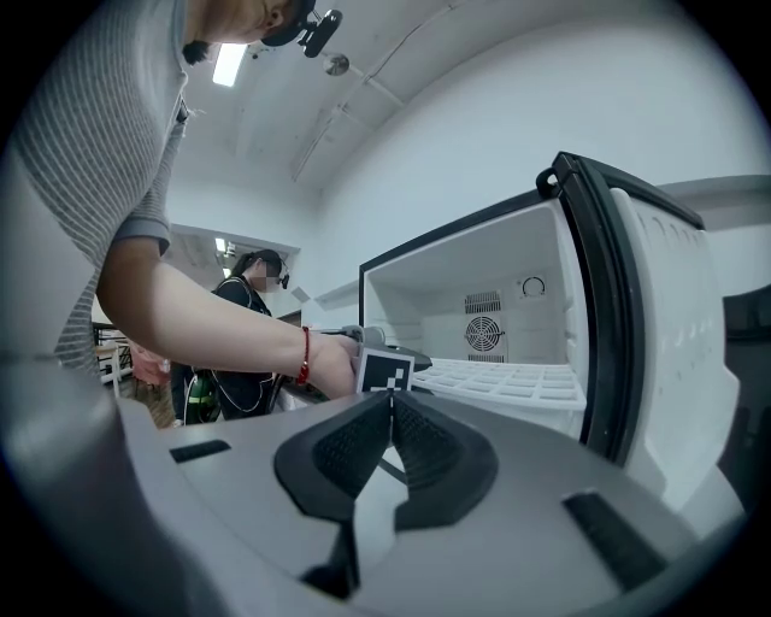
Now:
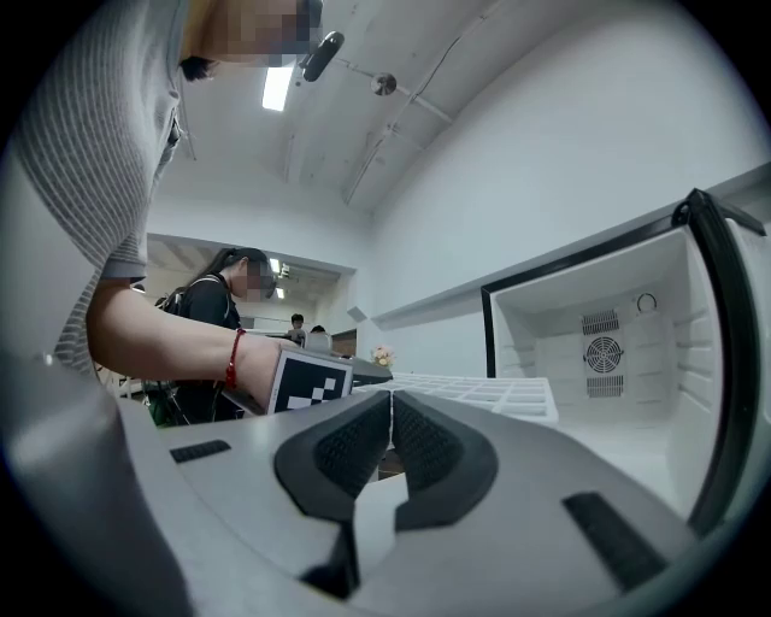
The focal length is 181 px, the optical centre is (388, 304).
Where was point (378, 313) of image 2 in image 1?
[321, 293]
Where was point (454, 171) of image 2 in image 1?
[396, 155]
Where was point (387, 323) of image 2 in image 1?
[330, 303]
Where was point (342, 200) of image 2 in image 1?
[290, 177]
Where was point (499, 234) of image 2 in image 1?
[425, 218]
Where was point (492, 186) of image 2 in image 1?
[426, 171]
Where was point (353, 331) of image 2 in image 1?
[298, 313]
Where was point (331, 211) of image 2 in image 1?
[278, 188]
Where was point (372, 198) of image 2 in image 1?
[321, 176]
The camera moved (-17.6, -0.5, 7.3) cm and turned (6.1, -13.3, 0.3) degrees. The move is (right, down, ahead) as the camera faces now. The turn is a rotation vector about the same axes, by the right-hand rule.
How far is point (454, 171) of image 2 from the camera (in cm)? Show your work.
Match in image 1: (396, 155)
Lens distortion: too large to triangulate
Estimated depth ≈ 121.9 cm
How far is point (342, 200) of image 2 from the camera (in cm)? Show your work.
Match in image 1: (290, 177)
Lens distortion: too large to triangulate
Estimated depth ≈ 250.0 cm
